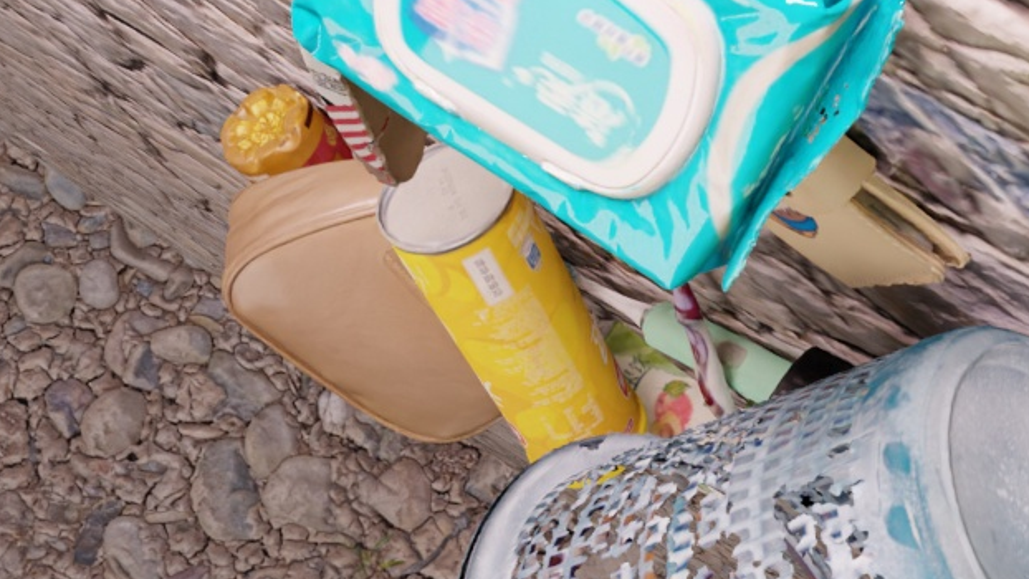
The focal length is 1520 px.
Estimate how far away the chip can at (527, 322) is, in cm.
77.6
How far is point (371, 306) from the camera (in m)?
0.803
